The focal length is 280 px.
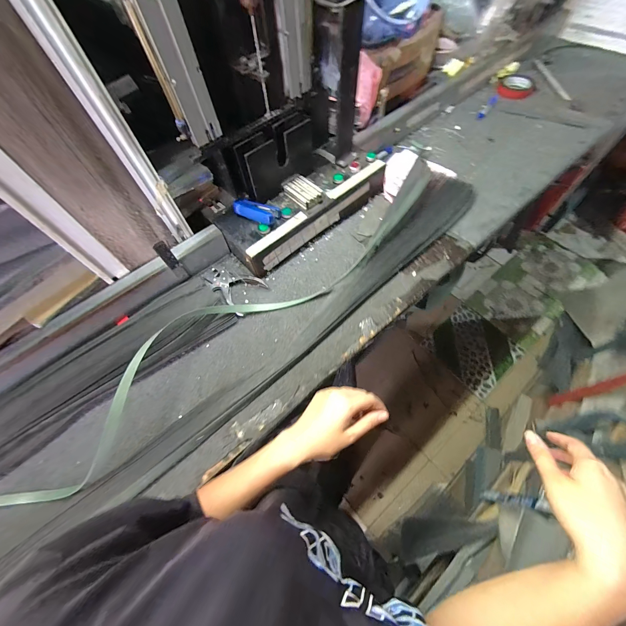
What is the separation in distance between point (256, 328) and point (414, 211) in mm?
538

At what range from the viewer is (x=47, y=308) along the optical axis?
0.574m

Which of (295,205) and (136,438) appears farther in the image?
(295,205)

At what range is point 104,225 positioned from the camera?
516 millimetres

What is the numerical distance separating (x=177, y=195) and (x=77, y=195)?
8.43 inches

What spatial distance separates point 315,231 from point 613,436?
840 millimetres

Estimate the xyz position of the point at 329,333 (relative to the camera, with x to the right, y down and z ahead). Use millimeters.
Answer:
(35, 44, 596)

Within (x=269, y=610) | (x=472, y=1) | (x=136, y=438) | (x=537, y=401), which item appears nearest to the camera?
(x=269, y=610)

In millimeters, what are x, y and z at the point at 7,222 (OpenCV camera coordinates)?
(-537, -159, 485)

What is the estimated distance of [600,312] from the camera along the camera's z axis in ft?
3.994

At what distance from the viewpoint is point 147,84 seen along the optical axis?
0.506 metres

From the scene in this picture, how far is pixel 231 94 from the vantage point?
1.796ft

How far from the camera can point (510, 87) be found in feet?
3.476

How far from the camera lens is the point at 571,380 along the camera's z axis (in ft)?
3.316

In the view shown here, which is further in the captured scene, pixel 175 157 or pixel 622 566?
pixel 175 157

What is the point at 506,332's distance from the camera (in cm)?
167.3

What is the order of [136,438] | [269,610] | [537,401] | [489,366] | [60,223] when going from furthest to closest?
1. [489,366]
2. [537,401]
3. [136,438]
4. [60,223]
5. [269,610]

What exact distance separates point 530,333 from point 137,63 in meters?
2.134

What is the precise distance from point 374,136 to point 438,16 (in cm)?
46.1

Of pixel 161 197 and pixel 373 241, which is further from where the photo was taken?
pixel 373 241

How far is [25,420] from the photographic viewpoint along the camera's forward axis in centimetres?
52.9

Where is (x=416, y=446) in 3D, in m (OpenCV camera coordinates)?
(0.525, 0.673, 1.398)

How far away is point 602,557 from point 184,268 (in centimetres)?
75.5
